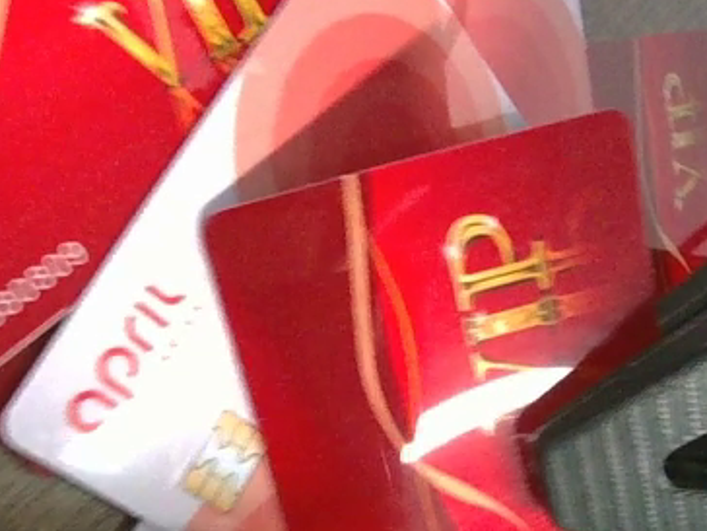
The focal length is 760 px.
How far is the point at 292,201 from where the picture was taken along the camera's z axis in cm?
9.2

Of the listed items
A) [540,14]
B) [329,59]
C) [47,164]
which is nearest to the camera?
[47,164]

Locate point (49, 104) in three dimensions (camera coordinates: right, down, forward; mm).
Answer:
(-32, -17, 82)

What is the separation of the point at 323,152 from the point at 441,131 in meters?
0.024

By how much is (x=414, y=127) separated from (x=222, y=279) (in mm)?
41

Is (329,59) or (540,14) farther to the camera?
(540,14)

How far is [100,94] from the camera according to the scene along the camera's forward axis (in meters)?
0.085

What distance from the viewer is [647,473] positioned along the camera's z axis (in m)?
0.096

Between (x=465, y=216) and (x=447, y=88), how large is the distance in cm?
3.5

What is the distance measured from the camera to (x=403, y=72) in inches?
4.55

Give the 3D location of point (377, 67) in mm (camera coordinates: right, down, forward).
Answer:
(3, -28, 112)

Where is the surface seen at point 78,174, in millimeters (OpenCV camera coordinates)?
(-30, -10, 83)

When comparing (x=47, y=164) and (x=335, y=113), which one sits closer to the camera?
(x=47, y=164)

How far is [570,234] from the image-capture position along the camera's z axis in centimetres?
9.6

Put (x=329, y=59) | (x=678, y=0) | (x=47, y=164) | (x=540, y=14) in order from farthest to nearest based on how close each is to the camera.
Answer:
1. (x=678, y=0)
2. (x=540, y=14)
3. (x=329, y=59)
4. (x=47, y=164)

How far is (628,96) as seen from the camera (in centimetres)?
16.2

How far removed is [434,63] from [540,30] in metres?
0.032

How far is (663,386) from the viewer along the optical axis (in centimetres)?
9.3

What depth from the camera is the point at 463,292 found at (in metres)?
0.097

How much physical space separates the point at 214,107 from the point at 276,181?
12 mm

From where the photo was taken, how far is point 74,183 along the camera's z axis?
83 mm

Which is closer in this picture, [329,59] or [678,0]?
[329,59]
